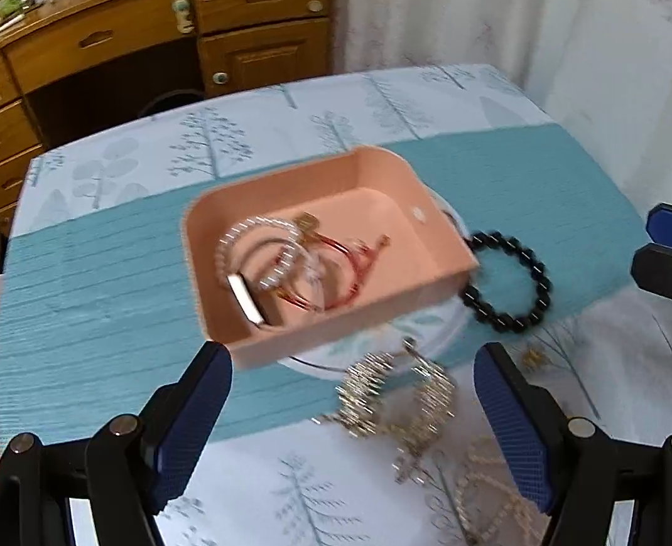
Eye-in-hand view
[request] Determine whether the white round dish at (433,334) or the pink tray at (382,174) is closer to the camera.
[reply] the white round dish
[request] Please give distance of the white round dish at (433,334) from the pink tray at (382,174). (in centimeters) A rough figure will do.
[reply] ~14 cm
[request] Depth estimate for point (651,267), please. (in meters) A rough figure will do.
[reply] ~0.11 m
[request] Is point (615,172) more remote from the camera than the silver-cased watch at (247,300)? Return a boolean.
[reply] true
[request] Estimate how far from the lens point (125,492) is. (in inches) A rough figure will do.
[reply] ~2 in
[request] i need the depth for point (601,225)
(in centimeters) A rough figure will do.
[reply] ~33 cm
